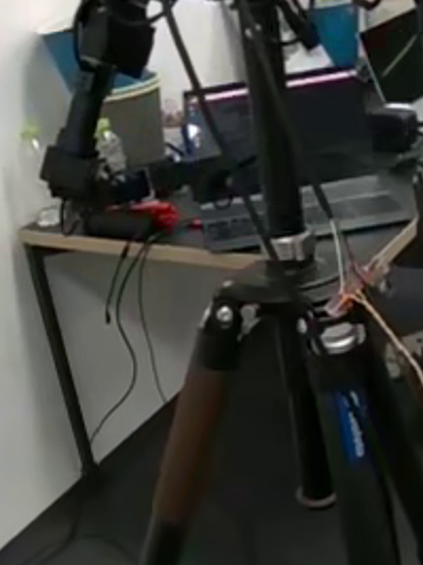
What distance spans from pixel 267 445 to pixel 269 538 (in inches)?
13.81

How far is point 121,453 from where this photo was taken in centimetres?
216.1

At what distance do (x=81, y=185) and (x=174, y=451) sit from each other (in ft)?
0.896

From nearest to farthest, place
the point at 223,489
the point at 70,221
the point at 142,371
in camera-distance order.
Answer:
the point at 70,221, the point at 223,489, the point at 142,371

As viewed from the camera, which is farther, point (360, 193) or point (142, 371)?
point (142, 371)

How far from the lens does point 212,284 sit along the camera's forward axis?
241.9 centimetres

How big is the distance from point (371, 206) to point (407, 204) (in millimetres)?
65

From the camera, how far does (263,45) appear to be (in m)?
0.609

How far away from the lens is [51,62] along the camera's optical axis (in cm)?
182.4

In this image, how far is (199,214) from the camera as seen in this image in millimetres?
1646

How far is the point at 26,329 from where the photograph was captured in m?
1.855

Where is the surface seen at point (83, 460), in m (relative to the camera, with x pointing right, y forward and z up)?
(-0.319, 2.038, -0.444)

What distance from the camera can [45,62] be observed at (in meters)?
1.809

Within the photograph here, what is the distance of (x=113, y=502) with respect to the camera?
1.979 metres

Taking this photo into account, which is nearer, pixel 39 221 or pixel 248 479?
pixel 39 221

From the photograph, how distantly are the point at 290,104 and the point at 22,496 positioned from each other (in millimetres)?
1063

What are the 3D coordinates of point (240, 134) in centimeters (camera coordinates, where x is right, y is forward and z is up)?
(5.3, 161.2, 28.0)
